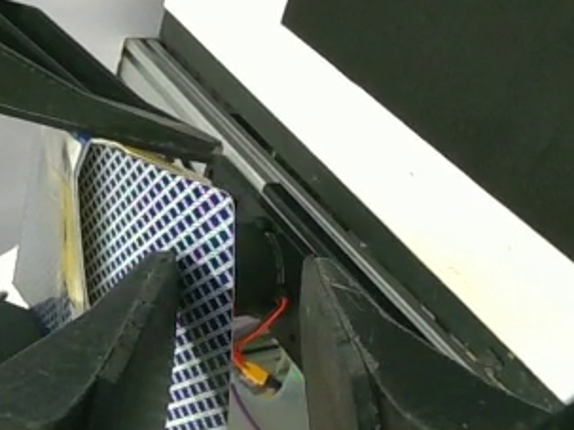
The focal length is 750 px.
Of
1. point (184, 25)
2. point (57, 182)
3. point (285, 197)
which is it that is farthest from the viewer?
point (184, 25)

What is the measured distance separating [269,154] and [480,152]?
0.190 metres

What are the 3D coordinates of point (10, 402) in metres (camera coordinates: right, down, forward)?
(-0.028, 0.019, 0.075)

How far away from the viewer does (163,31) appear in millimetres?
647

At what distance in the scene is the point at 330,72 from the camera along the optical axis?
46.8 centimetres

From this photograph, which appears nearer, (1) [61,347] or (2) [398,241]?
(1) [61,347]

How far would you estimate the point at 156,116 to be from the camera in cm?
19.8

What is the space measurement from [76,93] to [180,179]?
0.048m

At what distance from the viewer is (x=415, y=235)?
1.372 feet

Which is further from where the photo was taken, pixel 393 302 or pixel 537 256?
pixel 393 302

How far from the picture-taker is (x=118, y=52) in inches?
27.44

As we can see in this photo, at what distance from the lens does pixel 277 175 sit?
525 millimetres

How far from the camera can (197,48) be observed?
601mm

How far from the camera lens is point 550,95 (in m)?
0.343

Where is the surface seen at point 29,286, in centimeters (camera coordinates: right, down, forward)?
(-8.1, 2.3, 23.3)

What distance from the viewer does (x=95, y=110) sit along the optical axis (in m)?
0.183

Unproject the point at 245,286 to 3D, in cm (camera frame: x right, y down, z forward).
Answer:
(-2.7, 4.5, 48.0)

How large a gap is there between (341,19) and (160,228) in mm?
327

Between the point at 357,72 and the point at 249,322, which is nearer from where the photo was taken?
the point at 357,72

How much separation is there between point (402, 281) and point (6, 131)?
1.438ft

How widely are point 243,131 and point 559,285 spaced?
0.281 metres

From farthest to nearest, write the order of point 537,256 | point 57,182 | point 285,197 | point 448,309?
point 285,197 → point 448,309 → point 537,256 → point 57,182

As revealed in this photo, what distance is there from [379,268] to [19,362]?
0.366m
